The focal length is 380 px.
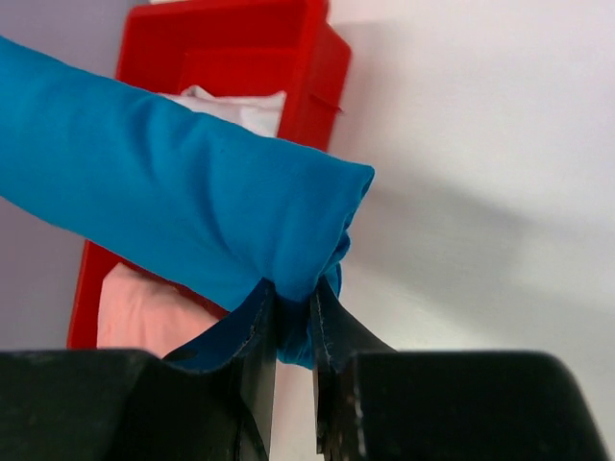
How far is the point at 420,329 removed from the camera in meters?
0.29

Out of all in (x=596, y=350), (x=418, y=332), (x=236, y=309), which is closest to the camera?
(x=236, y=309)

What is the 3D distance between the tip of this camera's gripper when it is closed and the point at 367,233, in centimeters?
17.8

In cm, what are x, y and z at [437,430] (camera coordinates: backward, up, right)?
(-3.0, -1.6, 1.0)

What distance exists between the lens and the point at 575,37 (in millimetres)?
239

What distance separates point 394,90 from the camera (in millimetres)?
309

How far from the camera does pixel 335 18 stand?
346 mm

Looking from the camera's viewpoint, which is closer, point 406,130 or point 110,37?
point 406,130

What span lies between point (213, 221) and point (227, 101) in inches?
12.09

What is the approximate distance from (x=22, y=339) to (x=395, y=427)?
0.71 metres

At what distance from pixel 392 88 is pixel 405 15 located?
0.195 ft

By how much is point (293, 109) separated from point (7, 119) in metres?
0.19

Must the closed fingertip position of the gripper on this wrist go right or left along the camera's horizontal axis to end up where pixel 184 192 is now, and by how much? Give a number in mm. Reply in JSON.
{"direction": "left", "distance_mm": 39}

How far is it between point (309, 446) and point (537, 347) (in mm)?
215

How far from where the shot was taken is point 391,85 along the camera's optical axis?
311mm

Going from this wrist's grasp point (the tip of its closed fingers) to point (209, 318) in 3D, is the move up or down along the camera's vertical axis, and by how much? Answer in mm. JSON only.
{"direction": "down", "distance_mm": 70}

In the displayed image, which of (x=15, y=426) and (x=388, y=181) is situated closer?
(x=15, y=426)

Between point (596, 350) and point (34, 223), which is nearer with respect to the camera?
point (596, 350)

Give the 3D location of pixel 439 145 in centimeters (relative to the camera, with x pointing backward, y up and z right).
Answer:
(-28.6, 6.6, 9.8)

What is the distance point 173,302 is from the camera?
41.8 centimetres

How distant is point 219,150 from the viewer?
0.13m

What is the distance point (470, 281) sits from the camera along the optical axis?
0.883ft

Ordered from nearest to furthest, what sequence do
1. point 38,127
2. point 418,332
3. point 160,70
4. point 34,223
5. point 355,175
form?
1. point 355,175
2. point 38,127
3. point 418,332
4. point 160,70
5. point 34,223

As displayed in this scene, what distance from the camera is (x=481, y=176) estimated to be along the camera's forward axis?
267 mm

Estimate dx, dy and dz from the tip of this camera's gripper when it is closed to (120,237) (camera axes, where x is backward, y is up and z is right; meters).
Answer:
(-0.006, 0.017, -0.072)

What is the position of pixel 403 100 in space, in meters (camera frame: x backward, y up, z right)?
(-0.304, 0.107, 0.075)

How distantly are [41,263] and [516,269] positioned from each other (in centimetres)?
62.7
